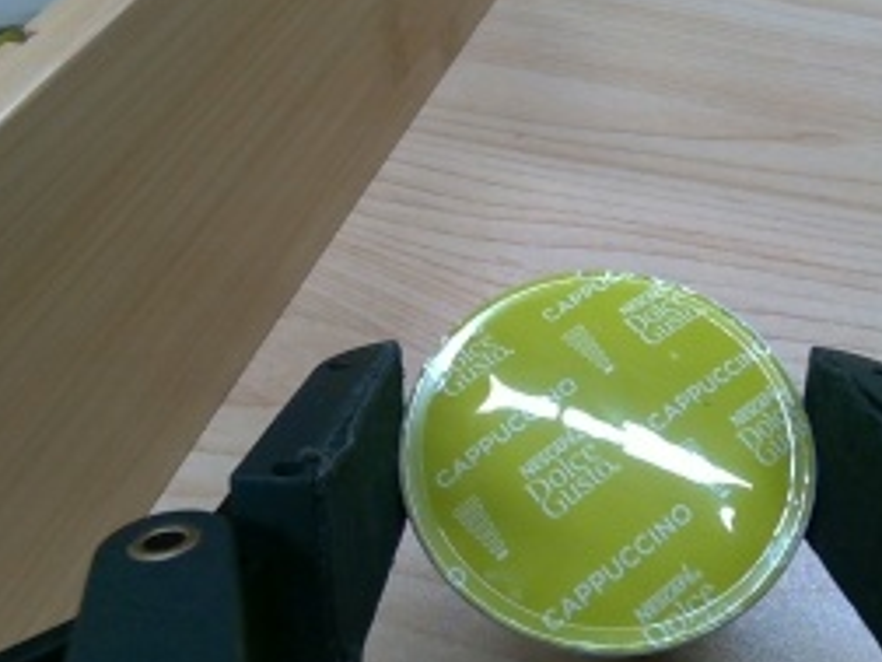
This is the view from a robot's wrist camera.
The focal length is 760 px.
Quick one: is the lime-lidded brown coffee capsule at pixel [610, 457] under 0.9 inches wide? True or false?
false
